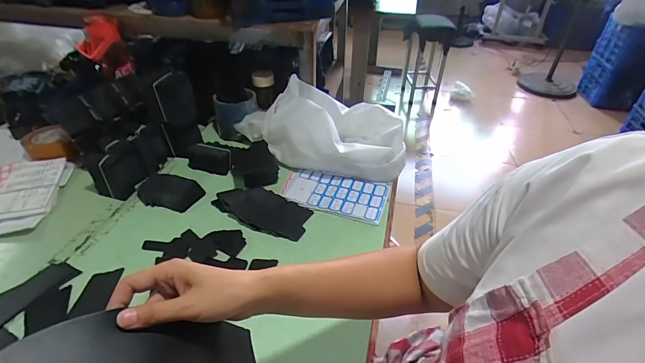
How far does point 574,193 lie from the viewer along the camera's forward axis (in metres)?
0.23

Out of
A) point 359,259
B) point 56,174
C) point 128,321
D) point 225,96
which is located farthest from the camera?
point 225,96

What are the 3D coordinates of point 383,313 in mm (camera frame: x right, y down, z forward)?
(71, 156, 410)

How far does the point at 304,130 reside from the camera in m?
0.74

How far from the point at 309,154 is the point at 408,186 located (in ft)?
4.64

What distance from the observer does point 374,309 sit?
401 mm

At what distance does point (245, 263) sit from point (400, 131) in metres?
0.46

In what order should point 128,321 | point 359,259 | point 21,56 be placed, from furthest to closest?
point 21,56
point 359,259
point 128,321

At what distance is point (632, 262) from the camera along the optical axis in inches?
7.27

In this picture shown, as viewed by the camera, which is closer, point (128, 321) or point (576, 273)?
point (576, 273)

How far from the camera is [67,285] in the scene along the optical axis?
0.56m

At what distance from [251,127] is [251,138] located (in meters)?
0.03

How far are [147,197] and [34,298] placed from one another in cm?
24.5

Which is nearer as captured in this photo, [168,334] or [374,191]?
[168,334]

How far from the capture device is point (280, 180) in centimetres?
80.6

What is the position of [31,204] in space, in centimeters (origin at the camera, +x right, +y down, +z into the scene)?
(-57.2, 4.5, 68.3)

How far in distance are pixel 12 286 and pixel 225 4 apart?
641 mm

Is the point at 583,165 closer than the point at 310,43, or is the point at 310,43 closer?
the point at 583,165

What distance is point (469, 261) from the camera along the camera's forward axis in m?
0.33

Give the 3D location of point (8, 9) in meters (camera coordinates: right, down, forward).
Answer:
(-0.766, -0.419, 0.848)

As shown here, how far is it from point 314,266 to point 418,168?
1.79 meters

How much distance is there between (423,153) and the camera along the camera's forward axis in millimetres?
2283

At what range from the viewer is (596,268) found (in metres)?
0.20
